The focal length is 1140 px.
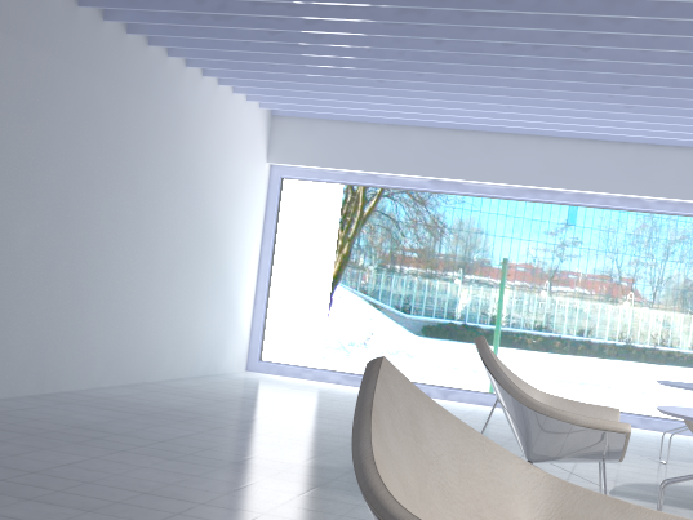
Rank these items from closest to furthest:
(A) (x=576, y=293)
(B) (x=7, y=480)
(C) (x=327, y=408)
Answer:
(B) (x=7, y=480)
(C) (x=327, y=408)
(A) (x=576, y=293)

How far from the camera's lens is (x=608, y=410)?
5788 mm

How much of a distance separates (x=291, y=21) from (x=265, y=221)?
13.2 feet

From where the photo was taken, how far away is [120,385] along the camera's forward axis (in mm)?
8309

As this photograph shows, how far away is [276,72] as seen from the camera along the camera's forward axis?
8691 millimetres

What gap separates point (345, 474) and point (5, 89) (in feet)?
9.64

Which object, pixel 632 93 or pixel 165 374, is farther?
pixel 165 374

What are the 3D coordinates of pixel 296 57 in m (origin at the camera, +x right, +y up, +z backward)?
(-0.36, 1.45, -8.27)

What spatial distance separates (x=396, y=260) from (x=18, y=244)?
6124 mm

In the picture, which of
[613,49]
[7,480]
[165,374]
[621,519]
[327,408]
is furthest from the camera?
[165,374]

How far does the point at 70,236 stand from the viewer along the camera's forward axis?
737 cm

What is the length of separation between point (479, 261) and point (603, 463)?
703cm

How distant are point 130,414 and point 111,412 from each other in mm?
118

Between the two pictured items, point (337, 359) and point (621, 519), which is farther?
point (337, 359)

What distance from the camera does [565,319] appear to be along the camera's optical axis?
11882 mm

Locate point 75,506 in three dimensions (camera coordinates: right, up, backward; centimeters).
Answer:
(-98, -89, -407)

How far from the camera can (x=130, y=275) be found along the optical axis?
8.30m

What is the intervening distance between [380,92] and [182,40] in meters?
1.79

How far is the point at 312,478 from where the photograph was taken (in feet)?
17.5

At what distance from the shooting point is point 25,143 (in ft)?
22.1

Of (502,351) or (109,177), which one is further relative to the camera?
(502,351)

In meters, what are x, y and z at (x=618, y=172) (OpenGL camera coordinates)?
(2.35, 0.75, -10.09)

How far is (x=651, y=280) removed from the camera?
11698 mm
